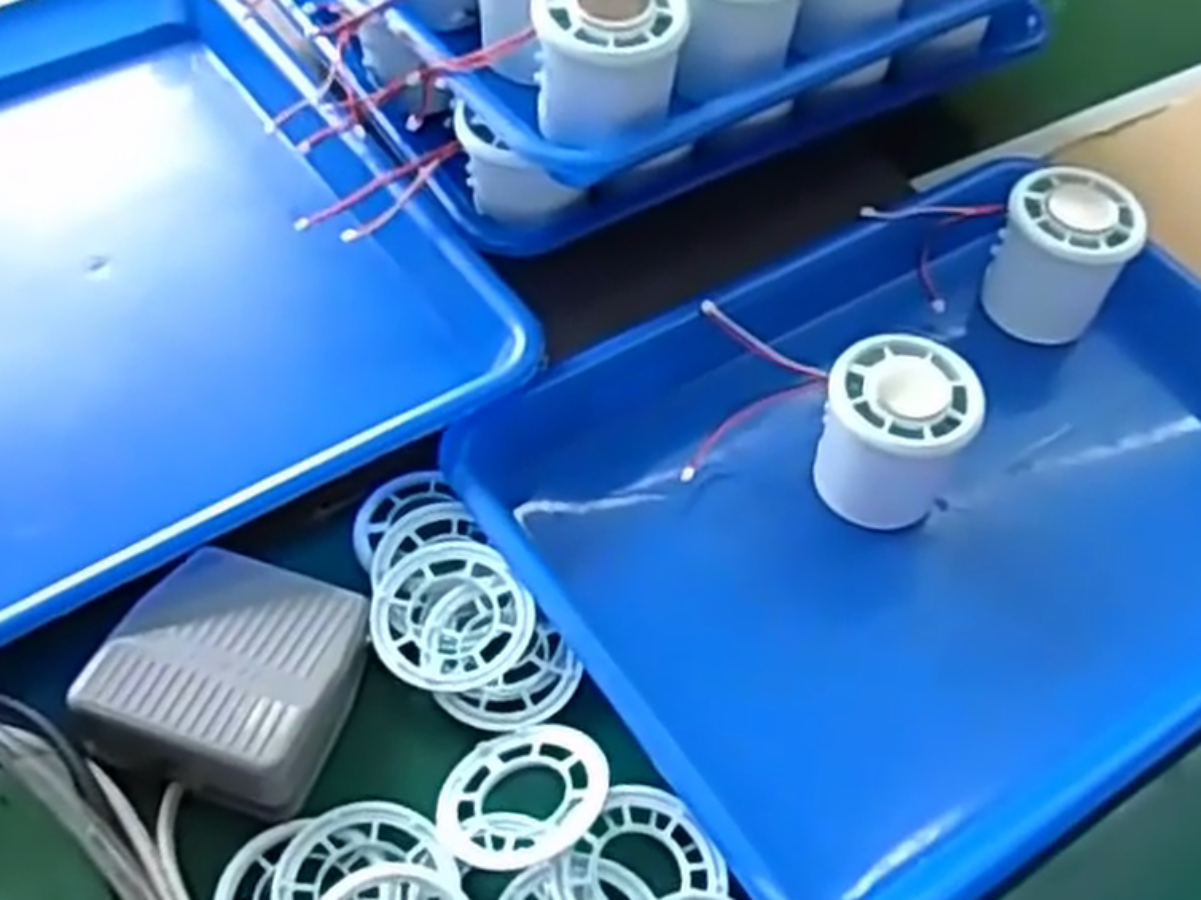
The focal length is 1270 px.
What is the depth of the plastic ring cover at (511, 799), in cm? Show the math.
Edges: (438, 799), (607, 799)
Actual size ≈ 5.6 cm
Size in pixels = 607 − 438 = 169 px
Distance from the camera = focal length × actual size ÷ size in pixels = 1270 × 5.6 ÷ 169 = 42.1 cm
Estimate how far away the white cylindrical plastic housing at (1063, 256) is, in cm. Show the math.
Edges: (1092, 171), (1037, 347)
Actual size ≈ 8.0 cm
Size in pixels = √((1092 − 1037)² + (347 − 171)²) = 184 px
Distance from the camera = focal length × actual size ÷ size in pixels = 1270 × 8.0 ÷ 184 = 55.2 cm
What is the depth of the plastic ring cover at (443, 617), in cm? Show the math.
Edges: (369, 616), (538, 617)
Actual size ≈ 6.0 cm
Size in pixels = √((538 − 369)² + (617 − 616)²) = 169 px
Distance from the camera = focal length × actual size ÷ size in pixels = 1270 × 6.0 ÷ 169 = 45.1 cm
